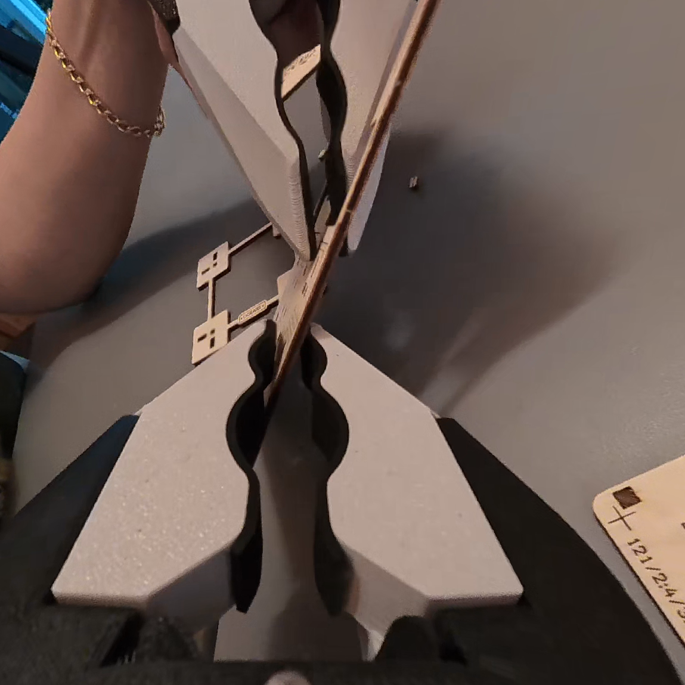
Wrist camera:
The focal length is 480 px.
The camera is separated from the spot at pixel (497, 597) by 6.5 cm.
The distance from the camera to the spot at pixel (439, 364) is 17.1 cm.
Of the spot at pixel (177, 136) and the spot at pixel (476, 155), the shallower in depth is the spot at pixel (476, 155).
Out of the spot at pixel (576, 626) and the spot at pixel (502, 131), closest to the camera is the spot at pixel (576, 626).
